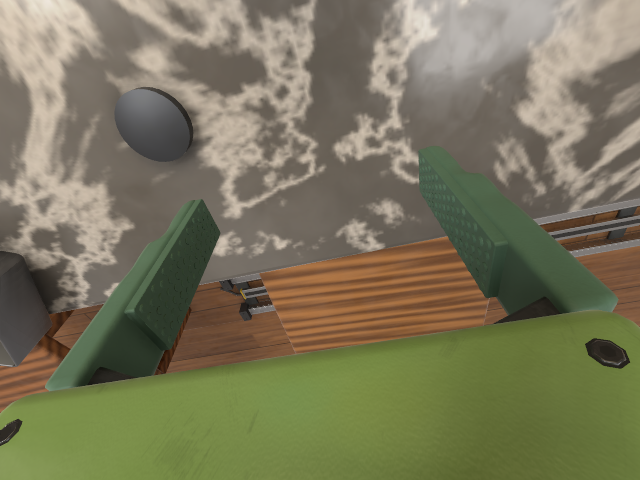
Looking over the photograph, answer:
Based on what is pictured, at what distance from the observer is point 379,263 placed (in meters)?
0.661

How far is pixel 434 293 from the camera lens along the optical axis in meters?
0.725

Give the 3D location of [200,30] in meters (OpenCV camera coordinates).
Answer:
(-0.083, -0.145, 0.202)

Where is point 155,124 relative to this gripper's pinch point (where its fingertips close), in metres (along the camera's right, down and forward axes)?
(-0.123, -0.067, 0.082)

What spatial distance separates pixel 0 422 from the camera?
0.052 m

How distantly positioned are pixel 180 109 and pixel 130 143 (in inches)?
2.08

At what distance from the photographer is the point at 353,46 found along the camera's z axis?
210mm

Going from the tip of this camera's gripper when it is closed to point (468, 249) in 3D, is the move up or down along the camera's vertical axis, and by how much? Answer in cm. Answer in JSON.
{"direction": "down", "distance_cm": 2.5}

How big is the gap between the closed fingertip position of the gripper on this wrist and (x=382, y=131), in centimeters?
13.6

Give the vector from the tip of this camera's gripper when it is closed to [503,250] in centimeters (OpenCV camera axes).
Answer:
(5.3, 2.5, -6.7)

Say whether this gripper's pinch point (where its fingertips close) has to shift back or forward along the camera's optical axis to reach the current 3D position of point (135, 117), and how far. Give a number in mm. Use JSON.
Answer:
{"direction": "forward", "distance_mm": 79}

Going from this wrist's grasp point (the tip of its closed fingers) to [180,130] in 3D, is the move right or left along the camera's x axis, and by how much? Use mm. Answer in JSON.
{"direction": "left", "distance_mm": 106}

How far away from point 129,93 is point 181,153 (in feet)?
0.171

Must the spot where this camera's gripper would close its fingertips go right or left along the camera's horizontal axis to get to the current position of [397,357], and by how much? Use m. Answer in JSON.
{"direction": "right", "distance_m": 0.016}

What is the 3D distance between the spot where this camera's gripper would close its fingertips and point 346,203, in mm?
148

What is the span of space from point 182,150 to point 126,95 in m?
0.051

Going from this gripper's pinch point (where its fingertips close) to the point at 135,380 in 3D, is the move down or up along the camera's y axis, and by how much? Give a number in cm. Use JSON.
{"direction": "down", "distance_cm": 4.8}

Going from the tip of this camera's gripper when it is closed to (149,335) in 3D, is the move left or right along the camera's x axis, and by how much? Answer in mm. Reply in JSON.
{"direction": "left", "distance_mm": 52}

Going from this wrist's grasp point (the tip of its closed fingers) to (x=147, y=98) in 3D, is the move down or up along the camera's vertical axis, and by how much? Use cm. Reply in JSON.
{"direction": "up", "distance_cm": 8.3}

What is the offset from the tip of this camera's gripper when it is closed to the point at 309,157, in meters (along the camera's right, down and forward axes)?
(-0.005, -0.051, 0.115)
